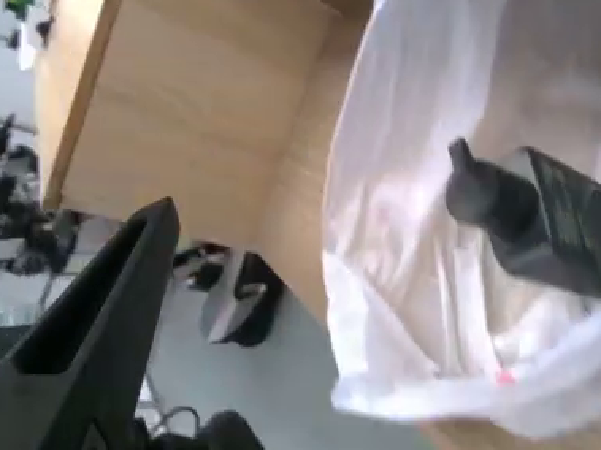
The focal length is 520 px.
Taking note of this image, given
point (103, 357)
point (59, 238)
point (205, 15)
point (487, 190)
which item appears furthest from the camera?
point (59, 238)

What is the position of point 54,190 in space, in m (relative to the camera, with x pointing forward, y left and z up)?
(0.613, 0.279, 0.039)

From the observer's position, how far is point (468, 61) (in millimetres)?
348

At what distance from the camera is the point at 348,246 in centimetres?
39.7

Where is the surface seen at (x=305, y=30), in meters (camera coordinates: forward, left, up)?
(0.626, -0.007, 0.232)

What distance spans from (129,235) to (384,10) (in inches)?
8.74

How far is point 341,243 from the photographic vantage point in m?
0.401

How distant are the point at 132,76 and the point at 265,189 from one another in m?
0.210

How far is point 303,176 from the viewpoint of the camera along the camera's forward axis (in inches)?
24.35

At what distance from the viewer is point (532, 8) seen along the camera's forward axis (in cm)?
33.1

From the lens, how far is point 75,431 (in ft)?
0.265

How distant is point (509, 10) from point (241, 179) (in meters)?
0.424

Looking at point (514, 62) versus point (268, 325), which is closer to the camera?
point (514, 62)

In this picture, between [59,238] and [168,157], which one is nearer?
[168,157]

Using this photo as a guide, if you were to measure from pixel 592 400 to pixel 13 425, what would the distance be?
0.288 metres

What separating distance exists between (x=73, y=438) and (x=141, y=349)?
0.027 meters

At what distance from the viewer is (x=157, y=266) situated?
4.58 inches

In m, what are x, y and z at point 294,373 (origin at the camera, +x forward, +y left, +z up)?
(1.710, 0.018, -0.492)

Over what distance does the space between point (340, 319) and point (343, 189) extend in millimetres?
96

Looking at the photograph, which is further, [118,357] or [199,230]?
[199,230]

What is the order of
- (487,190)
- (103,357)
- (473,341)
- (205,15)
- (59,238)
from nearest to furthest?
(103,357) < (487,190) < (473,341) < (205,15) < (59,238)

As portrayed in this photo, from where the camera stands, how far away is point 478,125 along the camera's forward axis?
14.28 inches

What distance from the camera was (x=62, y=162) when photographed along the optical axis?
1.978 ft
